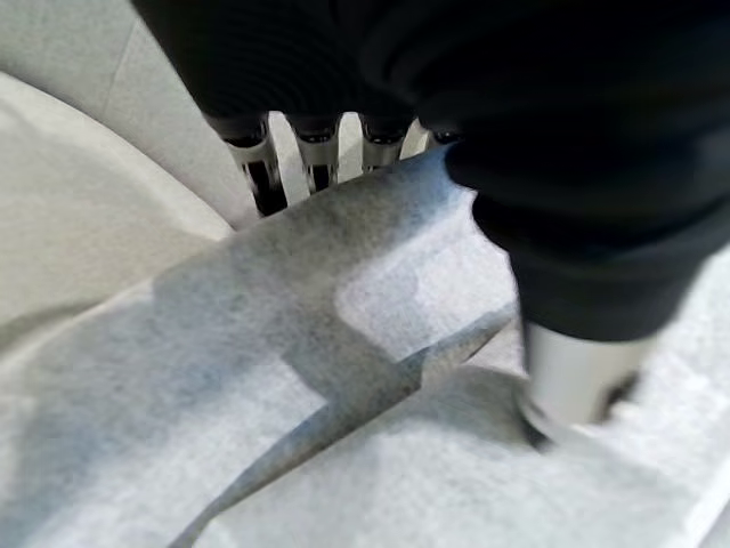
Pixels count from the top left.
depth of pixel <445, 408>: 10.4 centimeters
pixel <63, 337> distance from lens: 9.0 centimeters
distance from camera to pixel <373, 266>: 11.9 centimeters
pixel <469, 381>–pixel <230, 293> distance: 7.8 centimeters
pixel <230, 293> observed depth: 10.9 centimeters
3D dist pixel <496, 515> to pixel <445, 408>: 2.9 centimeters
